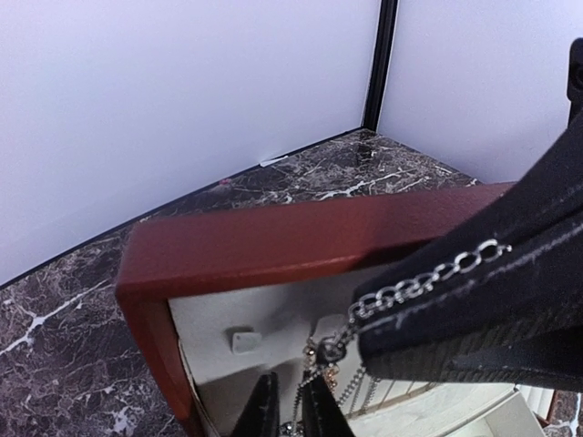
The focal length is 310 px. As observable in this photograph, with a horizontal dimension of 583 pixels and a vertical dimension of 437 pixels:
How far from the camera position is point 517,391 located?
174 millimetres

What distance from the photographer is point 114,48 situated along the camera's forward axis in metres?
0.302

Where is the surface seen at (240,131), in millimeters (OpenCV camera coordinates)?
(-74, -149, 514)

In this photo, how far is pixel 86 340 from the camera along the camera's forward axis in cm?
25.9

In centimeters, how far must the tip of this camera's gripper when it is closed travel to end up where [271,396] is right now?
1.8

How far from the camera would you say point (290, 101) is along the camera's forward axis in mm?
563

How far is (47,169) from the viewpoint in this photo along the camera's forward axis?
0.310 m

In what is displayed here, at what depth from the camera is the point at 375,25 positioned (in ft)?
2.049

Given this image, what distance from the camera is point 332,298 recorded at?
92 mm

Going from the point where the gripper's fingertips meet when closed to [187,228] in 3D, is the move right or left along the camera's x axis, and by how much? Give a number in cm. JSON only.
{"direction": "left", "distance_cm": 2.5}

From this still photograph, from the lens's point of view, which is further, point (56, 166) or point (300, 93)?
point (300, 93)

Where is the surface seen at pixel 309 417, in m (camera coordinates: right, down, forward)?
(0.007, 0.052, 0.071)

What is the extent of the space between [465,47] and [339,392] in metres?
0.713

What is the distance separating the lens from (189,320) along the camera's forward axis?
0.271 ft

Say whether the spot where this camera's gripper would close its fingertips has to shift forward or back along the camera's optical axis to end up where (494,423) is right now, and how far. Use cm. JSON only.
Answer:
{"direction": "forward", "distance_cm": 10.0}

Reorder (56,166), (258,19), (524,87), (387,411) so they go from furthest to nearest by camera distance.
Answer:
(524,87) > (258,19) > (56,166) > (387,411)

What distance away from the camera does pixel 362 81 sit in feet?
2.283

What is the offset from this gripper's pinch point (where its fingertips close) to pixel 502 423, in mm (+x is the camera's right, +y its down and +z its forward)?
(187, 123, 91)

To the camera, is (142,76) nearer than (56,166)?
No

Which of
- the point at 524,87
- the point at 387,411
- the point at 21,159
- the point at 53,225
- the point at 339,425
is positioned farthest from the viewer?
the point at 524,87

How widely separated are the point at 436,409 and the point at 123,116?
444 mm

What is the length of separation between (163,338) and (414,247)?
6.2 cm

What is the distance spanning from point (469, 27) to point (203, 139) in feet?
1.962

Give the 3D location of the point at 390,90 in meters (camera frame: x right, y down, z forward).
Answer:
(0.271, -0.328, 0.721)

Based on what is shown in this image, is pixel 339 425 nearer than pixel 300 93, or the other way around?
pixel 339 425

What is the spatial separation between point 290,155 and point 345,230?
564 mm

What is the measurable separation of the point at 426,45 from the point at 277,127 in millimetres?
413
